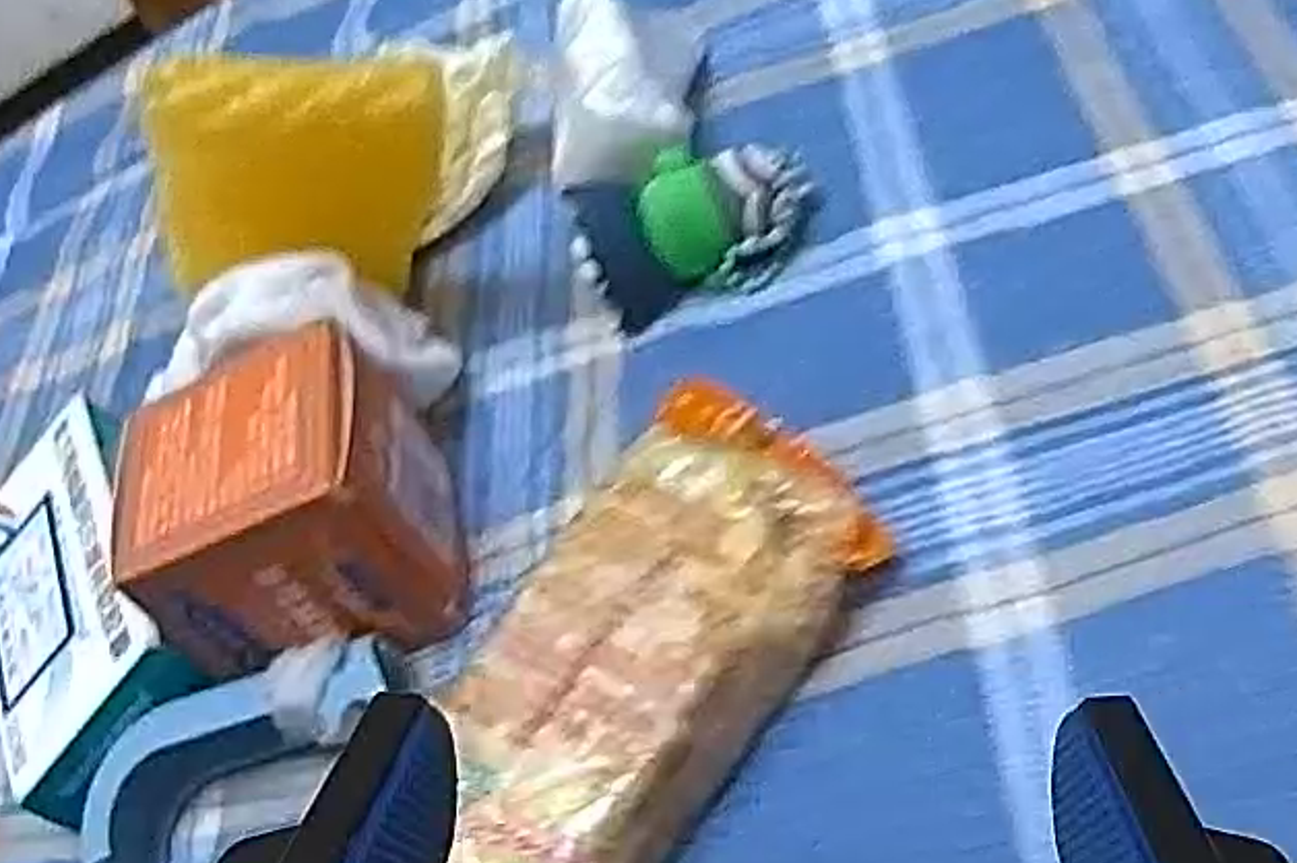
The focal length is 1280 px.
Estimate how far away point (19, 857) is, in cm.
21.8
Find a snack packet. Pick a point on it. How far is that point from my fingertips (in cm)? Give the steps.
Where the fingertips would meet: at (776, 742), depth ≈ 12.9 cm
Snack packet: at (684, 603), depth ≈ 18.4 cm
Ahead = object depth − fingertip depth = 18.4 − 12.9 = 5.5 cm
Right of the fingertips ≈ -1.3 cm
Down from the fingertips ≈ -0.5 cm
Total distance = √(ahead² + right² + down²) = √(5.5² + (-1.3)² + (-0.5)²) = 5.7 cm
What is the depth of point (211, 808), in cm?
21.1
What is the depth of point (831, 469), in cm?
21.6
